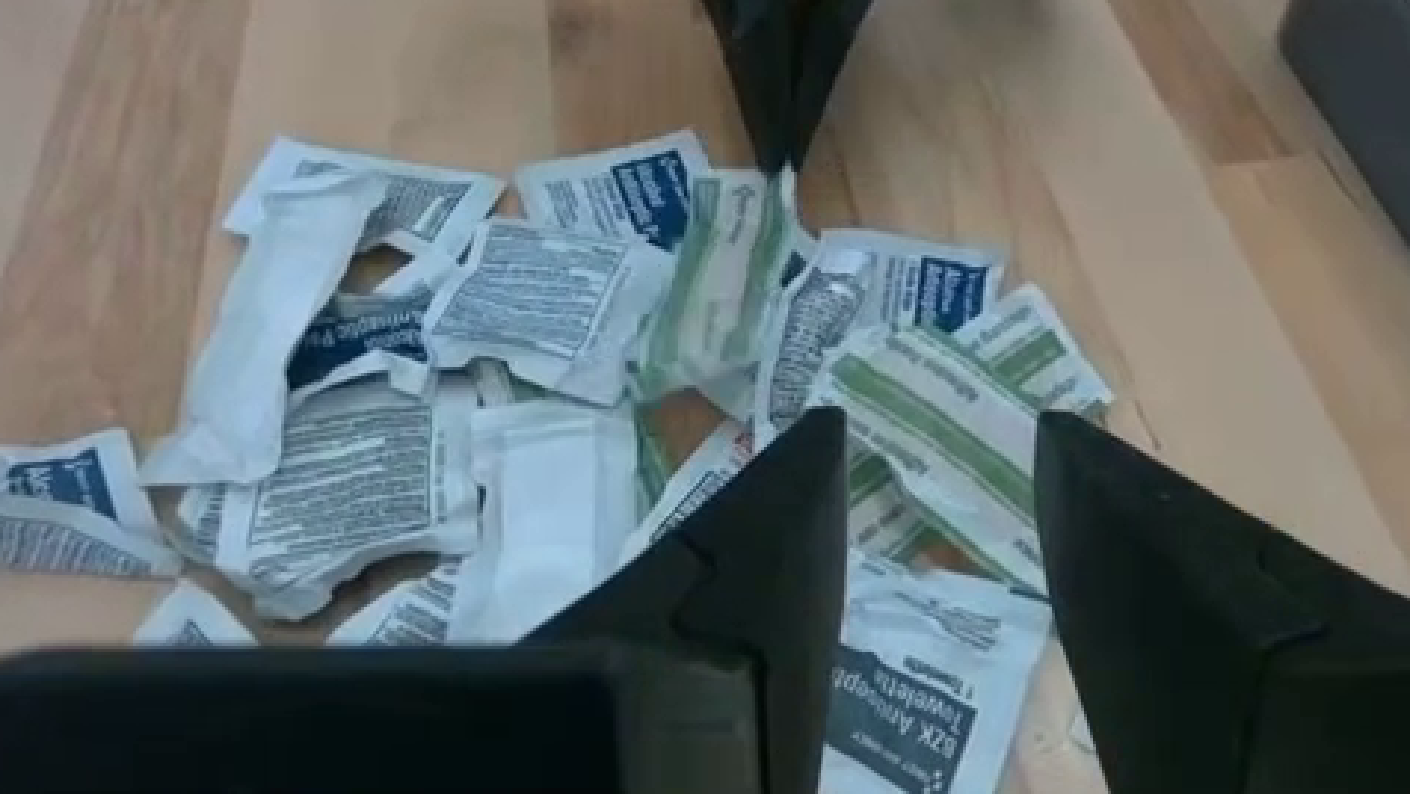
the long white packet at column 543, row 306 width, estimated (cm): 4.8
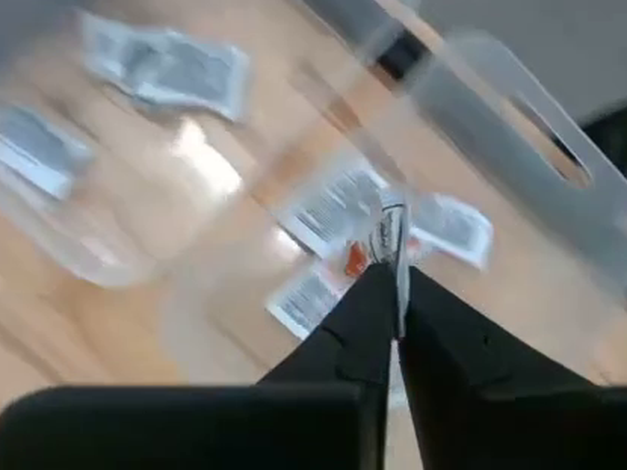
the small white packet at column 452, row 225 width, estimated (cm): 3.0
